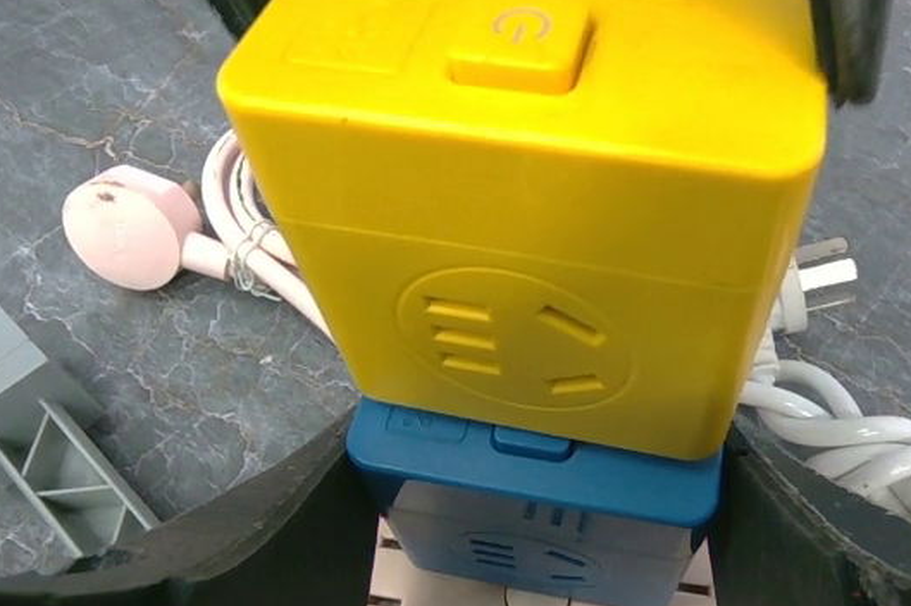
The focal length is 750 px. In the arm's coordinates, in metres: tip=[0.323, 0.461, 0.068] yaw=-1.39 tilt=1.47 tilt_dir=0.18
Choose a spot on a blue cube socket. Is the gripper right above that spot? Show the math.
Blue cube socket: at (526, 510)
Where the gripper would land: (542, 420)
Error right in the picture ≈ -0.003 m
Error up in the picture ≈ -0.027 m
Picture right, in the arm's axes = (cos(yaw), sin(yaw)) = (cos(-1.39), sin(-1.39)) = (0.180, -0.984)
Picture up, in the arm's axes = (-sin(yaw), cos(yaw)) = (0.984, 0.180)
Move = error right × picture right + error up × picture up = -0.003 × (0.180, -0.984) + (-0.027) × (0.984, 0.180) = (-0.027, -0.002) m
Goal = tip + move = (0.323, 0.461) + (-0.027, -0.002) = (0.296, 0.459) m
Distance to move = √((-0.027)² + (-0.002)²) = 0.027 m
Lined up (within 0.02 m)? 0.027 ≥ 0.02, so no
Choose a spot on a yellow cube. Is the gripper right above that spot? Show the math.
Yellow cube: at (526, 93)
Where the gripper would land: (542, 420)
Error right in the picture ≈ -0.004 m
Error up in the picture ≈ -0.011 m, ignoring height (the point only appears above the landing spot because of the viewpoint)
Picture right, in the arm's axes = (cos(yaw), sin(yaw)) = (cos(-1.39), sin(-1.39)) = (0.180, -0.984)
Picture up, in the arm's axes = (-sin(yaw), cos(yaw)) = (0.984, 0.180)
Move = error right × picture right + error up × picture up = -0.004 × (0.180, -0.984) + (-0.011) × (0.984, 0.180) = (-0.012, 0.002) m
Goal = tip + move = (0.323, 0.461) + (-0.012, 0.002) = (0.311, 0.463) m
Distance to move = √((-0.012)² + 0.002²) = 0.012 m
Lined up (within 0.02 m)? 0.012 < 0.02, so yes
